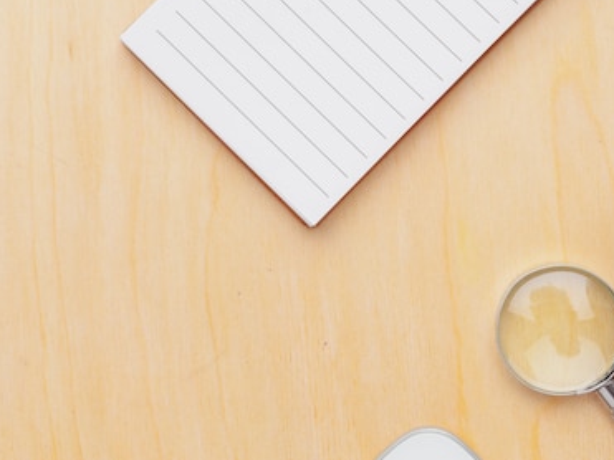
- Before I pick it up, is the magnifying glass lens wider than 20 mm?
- Yep.
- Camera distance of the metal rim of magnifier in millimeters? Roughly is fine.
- 484 mm.
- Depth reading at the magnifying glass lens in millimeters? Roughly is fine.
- 486 mm.
